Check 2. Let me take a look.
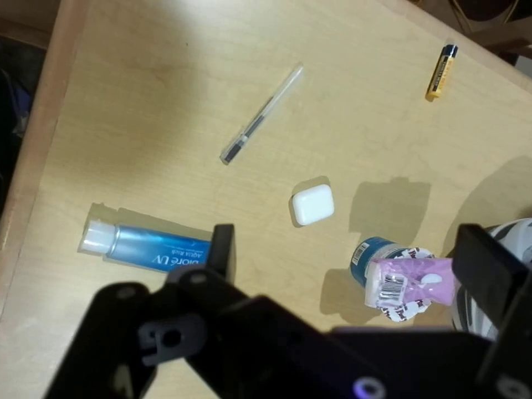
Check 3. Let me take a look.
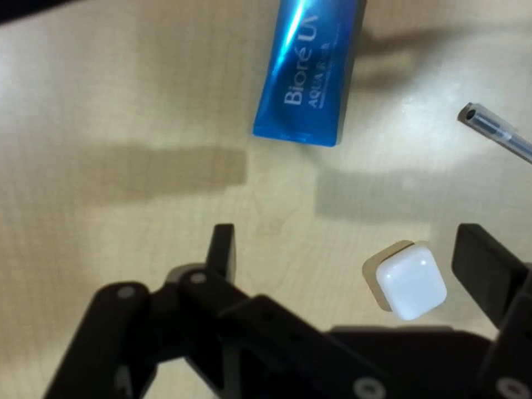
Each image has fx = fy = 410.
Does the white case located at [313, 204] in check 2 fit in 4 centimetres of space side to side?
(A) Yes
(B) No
(B) No

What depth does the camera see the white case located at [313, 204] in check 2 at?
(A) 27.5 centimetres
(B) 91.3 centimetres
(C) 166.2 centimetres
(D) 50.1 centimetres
(D) 50.1 centimetres

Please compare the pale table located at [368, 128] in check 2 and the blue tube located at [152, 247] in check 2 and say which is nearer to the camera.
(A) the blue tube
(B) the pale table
(A) the blue tube

